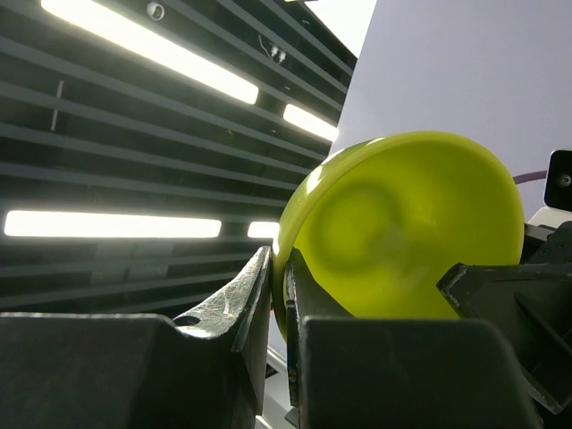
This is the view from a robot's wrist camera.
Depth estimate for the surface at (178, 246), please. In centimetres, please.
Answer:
About 242.5 centimetres.
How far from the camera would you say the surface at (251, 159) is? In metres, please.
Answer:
The depth is 2.666 metres.
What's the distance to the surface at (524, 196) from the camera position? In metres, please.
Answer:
0.677 metres, roughly.
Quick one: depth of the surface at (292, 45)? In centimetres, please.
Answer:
Somewhere near 257.0 centimetres.
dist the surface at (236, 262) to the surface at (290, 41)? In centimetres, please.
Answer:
Around 173.8 centimetres.
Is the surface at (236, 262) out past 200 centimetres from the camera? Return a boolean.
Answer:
true
